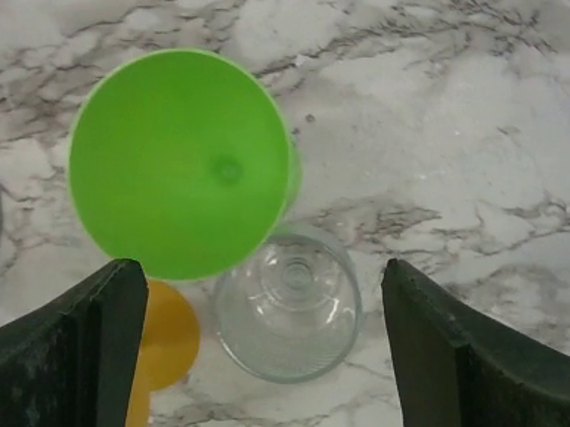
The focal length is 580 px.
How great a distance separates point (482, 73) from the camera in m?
0.356

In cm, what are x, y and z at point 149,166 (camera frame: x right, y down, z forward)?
(-5.2, -1.8, 22.2)

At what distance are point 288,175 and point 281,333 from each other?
9.3cm

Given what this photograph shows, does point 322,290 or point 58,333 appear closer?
point 58,333

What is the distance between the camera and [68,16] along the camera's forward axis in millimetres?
372

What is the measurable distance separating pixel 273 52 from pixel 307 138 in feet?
0.191

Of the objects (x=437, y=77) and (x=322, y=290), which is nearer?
(x=322, y=290)

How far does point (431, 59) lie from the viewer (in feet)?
1.175

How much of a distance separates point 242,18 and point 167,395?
249 mm

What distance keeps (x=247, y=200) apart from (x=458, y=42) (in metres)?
0.211

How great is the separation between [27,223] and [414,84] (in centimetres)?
26.7

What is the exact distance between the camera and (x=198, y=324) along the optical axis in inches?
14.87

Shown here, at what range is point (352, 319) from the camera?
0.843 feet

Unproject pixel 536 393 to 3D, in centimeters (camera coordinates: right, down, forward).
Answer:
(2.8, 2.0, 6.5)

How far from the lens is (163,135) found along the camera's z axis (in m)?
0.221

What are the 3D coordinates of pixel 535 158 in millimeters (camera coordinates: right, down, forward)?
(155, -34, 357)

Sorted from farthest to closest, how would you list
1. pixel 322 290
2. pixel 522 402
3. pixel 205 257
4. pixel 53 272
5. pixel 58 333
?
pixel 53 272 → pixel 322 290 → pixel 205 257 → pixel 58 333 → pixel 522 402

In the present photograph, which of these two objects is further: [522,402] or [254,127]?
[254,127]

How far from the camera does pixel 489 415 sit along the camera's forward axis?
0.073 metres

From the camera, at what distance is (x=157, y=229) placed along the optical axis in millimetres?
218

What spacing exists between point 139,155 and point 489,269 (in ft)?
0.786

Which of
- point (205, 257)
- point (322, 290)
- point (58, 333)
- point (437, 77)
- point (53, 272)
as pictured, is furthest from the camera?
point (53, 272)

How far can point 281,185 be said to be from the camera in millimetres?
207
